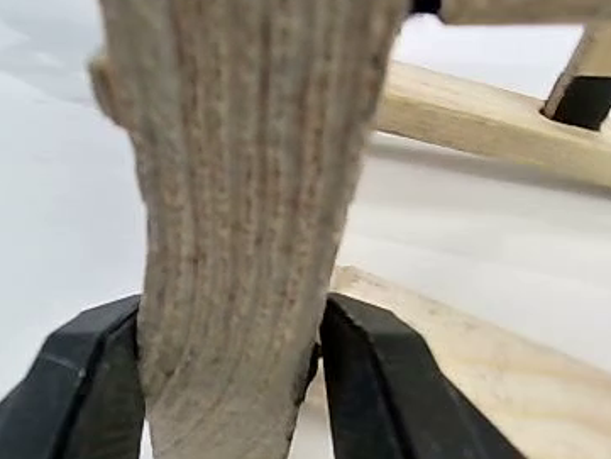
Operator: In this image, which is closer: the spot at pixel <281, 87> or the spot at pixel <180, 392>?
Robot: The nearer one is the spot at pixel <281, 87>.
Operator: Can you measure the spot at pixel <159, 239> to the spot at pixel <533, 385>?
Robot: Estimated: 11.4 cm.
Operator: what is distance of the spot at pixel <19, 405> to the camera
Robot: Its depth is about 5.8 cm.
